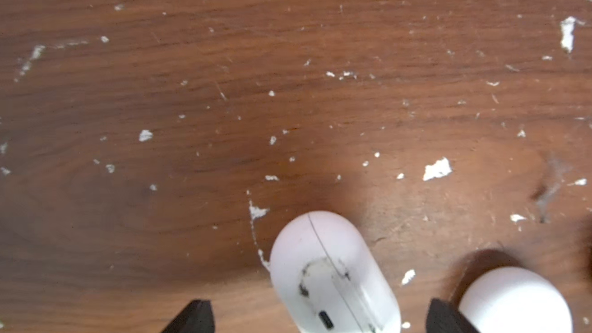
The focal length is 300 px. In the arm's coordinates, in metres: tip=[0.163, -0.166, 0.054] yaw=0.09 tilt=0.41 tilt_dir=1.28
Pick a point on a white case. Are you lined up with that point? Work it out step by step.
White case: at (336, 293)
Where the gripper would land: (311, 281)
Error right in the image ≈ 0.009 m
Error up in the image ≈ -0.004 m
Image right, in the arm's axes = (cos(yaw), sin(yaw)) = (cos(0.09), sin(0.09)) = (0.996, 0.090)
Image up, in the arm's axes = (-sin(yaw), cos(yaw)) = (-0.090, 0.996)
Move = error right × image right + error up × image up = 0.009 × (0.996, 0.090) + (-0.004) × (-0.090, 0.996) = (0.009, -0.003) m
Goal = tip + move = (0.163, -0.166) + (0.009, -0.003) = (0.172, -0.169) m
Distance to move = √(0.009² + (-0.003)²) = 0.009 m
Lined up (within 0.02 m)? 0.009 < 0.02, so yes
